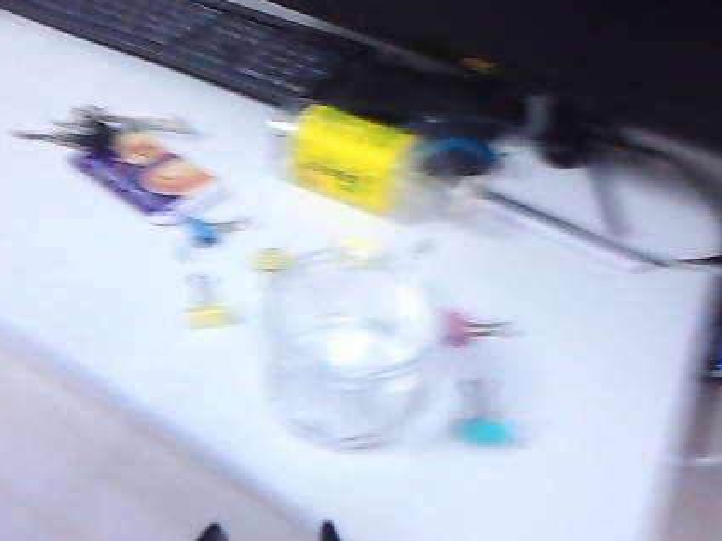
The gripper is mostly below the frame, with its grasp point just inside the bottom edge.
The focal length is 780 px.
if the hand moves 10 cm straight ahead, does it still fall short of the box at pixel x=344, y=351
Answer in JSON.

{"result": true}

